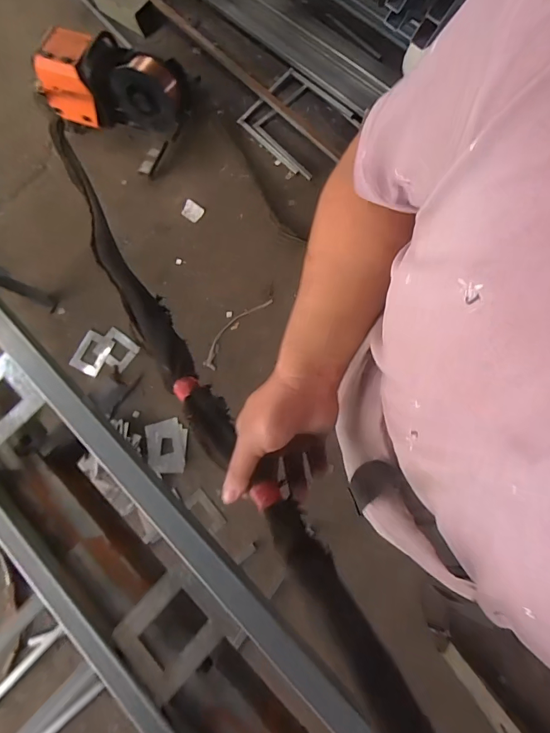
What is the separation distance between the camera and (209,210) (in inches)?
62.43

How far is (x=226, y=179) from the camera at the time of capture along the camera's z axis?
159.5cm

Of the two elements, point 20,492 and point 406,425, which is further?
point 20,492

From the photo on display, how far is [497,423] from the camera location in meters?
0.226

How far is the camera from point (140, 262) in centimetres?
151.4

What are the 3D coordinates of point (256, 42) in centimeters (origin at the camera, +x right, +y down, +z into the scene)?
(-8.6, -147.8, 167.4)

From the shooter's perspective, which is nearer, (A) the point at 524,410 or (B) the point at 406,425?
(A) the point at 524,410

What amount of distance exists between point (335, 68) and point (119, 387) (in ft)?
5.037

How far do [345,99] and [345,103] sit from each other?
0.050ft

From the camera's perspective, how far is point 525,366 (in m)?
0.201

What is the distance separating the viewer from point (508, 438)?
0.732 ft

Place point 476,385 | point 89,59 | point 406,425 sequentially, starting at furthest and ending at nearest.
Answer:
point 89,59 → point 406,425 → point 476,385

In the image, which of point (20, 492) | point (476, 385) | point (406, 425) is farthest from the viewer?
point (20, 492)

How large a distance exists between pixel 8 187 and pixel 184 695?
1771 mm

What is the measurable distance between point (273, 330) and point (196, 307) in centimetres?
29.5

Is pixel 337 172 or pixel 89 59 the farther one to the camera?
pixel 89 59

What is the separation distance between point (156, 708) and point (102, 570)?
19.6cm

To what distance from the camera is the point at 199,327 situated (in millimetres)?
1500

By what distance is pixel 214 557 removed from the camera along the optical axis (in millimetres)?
624

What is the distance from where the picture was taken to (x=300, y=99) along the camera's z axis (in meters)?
1.574

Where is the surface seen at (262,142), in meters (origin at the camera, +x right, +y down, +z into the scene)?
(-0.050, -0.946, 1.593)

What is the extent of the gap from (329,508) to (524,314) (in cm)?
120.8

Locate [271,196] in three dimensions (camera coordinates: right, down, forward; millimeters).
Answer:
(-11, -702, 1574)
